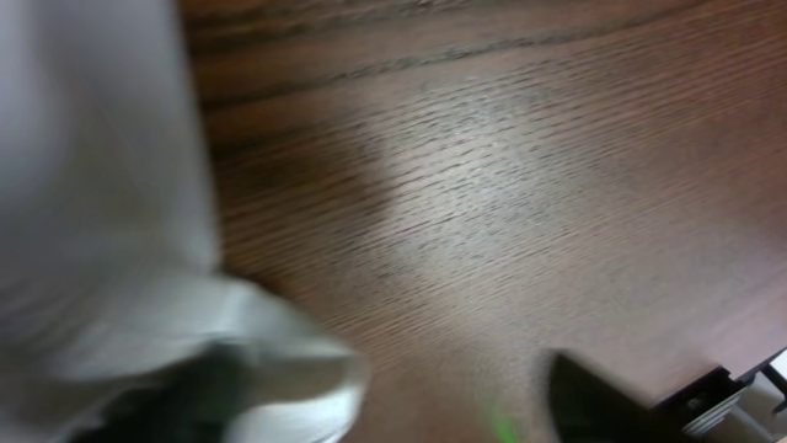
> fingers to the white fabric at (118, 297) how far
6.1cm
